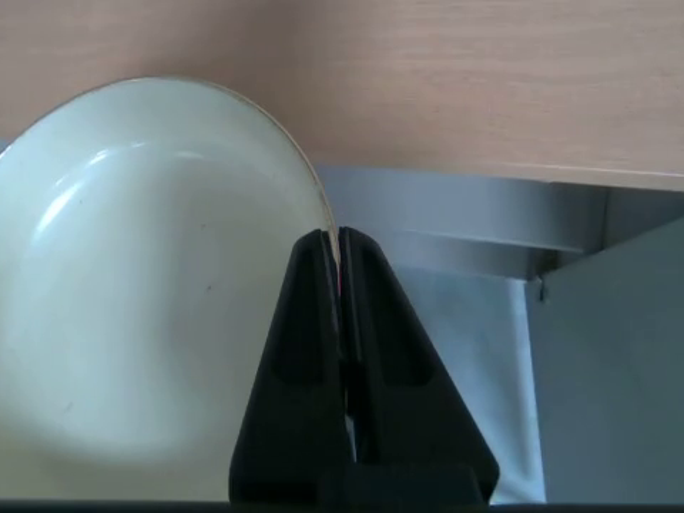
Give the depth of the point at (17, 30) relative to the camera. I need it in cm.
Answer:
Roughly 24.3 cm.
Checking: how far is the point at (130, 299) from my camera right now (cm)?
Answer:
Roughly 15.8 cm.
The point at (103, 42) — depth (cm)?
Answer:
Roughly 23.2 cm.
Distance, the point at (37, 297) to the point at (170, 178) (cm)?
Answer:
Roughly 6.4 cm.
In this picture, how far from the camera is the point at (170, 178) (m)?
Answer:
Roughly 0.160 m.
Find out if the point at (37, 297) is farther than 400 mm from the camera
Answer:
No.
